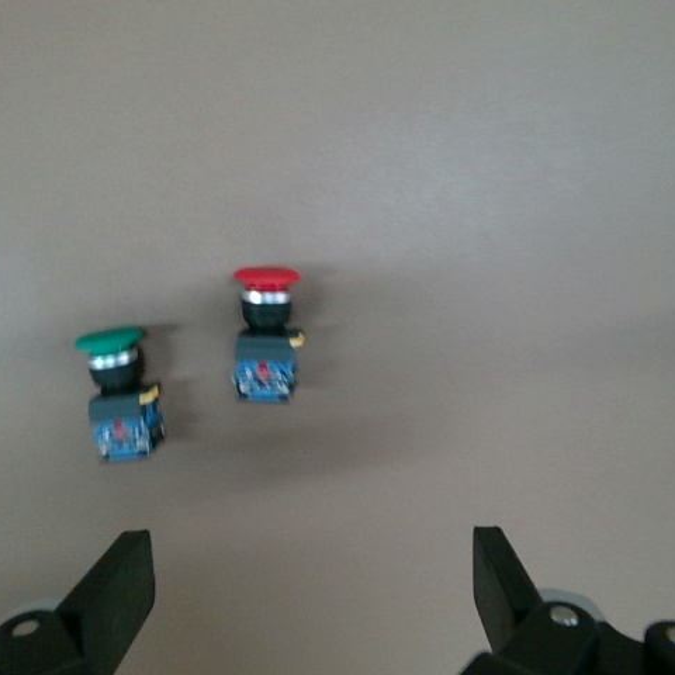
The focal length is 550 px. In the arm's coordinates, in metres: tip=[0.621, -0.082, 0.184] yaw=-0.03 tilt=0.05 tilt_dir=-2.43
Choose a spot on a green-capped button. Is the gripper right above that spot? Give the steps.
Green-capped button: at (113, 341)
Spot straight below the gripper: (341, 385)
Error right in the picture ≈ -0.138 m
Error up in the picture ≈ 0.034 m
Picture right, in the arm's axes = (cos(yaw), sin(yaw)) = (cos(-0.03), sin(-0.03)) = (1.000, -0.030)
Picture up, in the arm's axes = (-sin(yaw), cos(yaw)) = (0.030, 1.000)
Move = error right * picture right + error up * picture up = -0.138 * (1.000, -0.030) + 0.034 * (0.030, 1.000) = (-0.137, 0.038) m
New position = tip + move = (0.621, -0.082) + (-0.137, 0.038) = (0.484, -0.044) m
Distance to move = sqrt((-0.137)^2 + 0.038^2) = 0.142 m
Lined up (within 0.02 m)? 0.142 >= 0.02, so no
